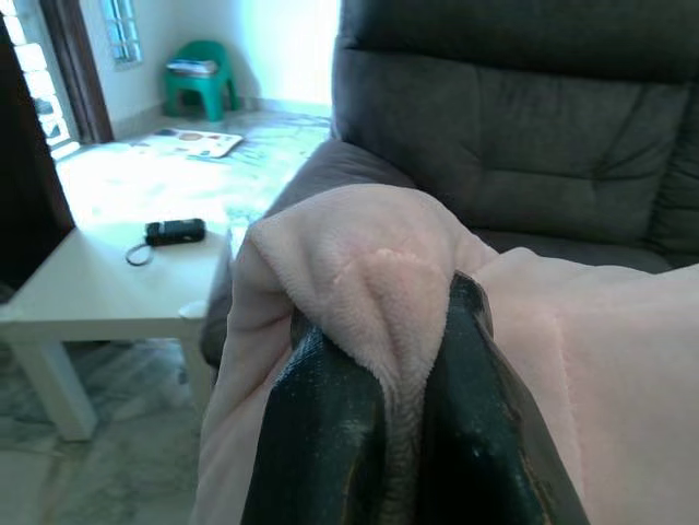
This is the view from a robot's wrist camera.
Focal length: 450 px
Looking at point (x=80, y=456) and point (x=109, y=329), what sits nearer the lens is point (x=109, y=329).
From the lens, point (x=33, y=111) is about 0.84 m away.
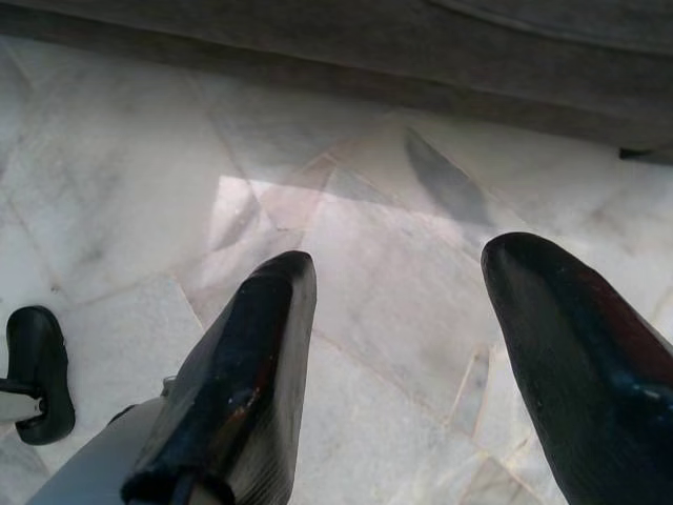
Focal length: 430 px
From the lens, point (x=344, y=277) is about 0.65 m away.
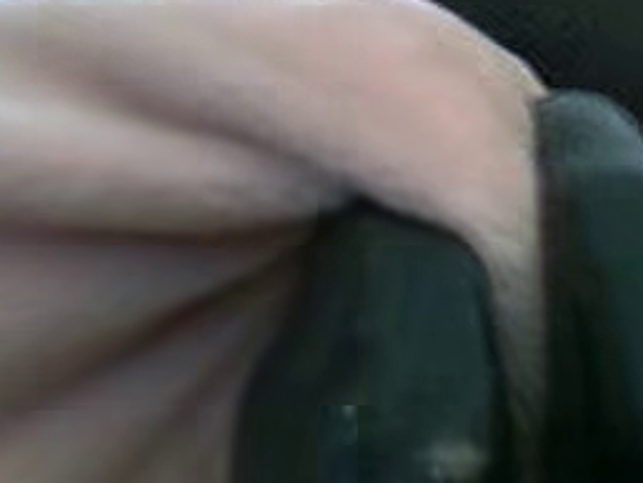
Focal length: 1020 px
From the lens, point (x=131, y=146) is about 0.08 m away.
